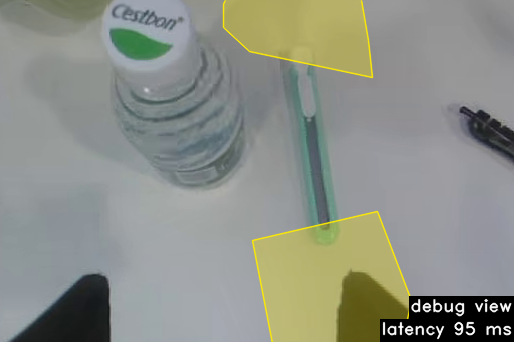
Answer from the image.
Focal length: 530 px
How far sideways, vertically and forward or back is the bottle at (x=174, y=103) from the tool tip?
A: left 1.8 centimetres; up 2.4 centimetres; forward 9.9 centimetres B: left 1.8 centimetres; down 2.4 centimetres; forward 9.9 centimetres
A
